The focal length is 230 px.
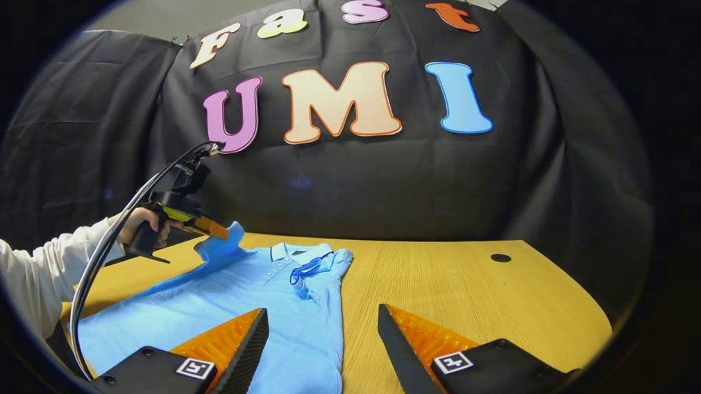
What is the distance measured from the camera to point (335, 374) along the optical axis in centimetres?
16.2

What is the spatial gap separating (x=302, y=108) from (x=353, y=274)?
1.904ft

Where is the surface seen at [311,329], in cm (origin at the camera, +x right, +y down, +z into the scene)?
(-4.8, 20.6, 25.1)

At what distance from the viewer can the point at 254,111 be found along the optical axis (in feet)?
2.201

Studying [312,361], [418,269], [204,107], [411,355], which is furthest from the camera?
[204,107]

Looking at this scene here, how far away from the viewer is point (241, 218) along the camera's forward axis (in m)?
0.775

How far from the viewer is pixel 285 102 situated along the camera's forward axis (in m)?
0.663

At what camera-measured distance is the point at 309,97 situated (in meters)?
0.651

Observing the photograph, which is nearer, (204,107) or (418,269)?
(418,269)

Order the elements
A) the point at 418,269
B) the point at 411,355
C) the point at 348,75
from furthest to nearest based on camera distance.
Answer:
the point at 348,75
the point at 418,269
the point at 411,355

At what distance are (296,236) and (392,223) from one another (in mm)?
337

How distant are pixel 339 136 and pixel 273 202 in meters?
0.339

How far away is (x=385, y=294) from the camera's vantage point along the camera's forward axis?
1.131 ft

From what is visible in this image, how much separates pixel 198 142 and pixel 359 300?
2.905 feet

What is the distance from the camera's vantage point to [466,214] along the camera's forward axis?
0.605 meters

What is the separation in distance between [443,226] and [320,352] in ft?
1.775

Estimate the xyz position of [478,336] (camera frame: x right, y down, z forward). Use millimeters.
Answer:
(178, 198, 197)

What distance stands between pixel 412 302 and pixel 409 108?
575mm

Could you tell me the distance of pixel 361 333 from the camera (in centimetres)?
24.3

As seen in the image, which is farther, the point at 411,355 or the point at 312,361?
the point at 312,361

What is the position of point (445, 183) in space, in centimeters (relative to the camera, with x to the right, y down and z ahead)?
(27.8, -4.9, 60.6)

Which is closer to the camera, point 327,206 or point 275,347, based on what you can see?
point 275,347

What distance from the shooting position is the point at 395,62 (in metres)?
0.587
